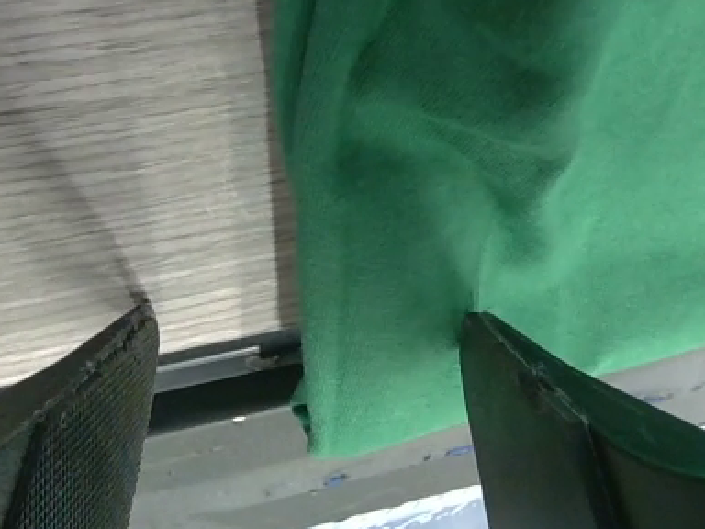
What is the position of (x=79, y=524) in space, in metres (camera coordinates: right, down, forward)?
(-0.038, 0.036, 0.100)

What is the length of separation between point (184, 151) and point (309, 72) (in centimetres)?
2.7

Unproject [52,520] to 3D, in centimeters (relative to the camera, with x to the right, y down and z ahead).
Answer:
(-3.8, 3.2, 9.0)

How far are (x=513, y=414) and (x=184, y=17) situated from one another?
0.247 ft

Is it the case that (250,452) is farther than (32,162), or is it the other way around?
(250,452)

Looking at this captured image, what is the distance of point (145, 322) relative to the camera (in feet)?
0.462

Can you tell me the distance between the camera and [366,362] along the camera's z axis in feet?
0.497

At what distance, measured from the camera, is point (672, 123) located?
132 millimetres

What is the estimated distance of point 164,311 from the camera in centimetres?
15.0

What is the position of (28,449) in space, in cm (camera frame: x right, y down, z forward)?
(-3.7, 2.1, 8.3)

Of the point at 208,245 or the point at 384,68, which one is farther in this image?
the point at 208,245

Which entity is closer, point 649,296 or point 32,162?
point 32,162

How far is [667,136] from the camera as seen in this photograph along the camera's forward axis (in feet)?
0.439

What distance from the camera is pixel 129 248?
0.431ft

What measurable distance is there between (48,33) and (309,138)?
40 mm

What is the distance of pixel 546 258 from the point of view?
144 mm

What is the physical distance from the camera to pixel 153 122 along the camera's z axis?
0.359ft

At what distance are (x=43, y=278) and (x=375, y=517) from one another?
0.192 m

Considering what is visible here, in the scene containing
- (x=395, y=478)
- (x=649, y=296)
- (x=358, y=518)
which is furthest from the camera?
(x=358, y=518)

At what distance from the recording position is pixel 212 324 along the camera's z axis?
0.159 meters

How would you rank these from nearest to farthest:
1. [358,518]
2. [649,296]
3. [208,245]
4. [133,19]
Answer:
[133,19], [208,245], [649,296], [358,518]

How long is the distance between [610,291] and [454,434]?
9.5cm
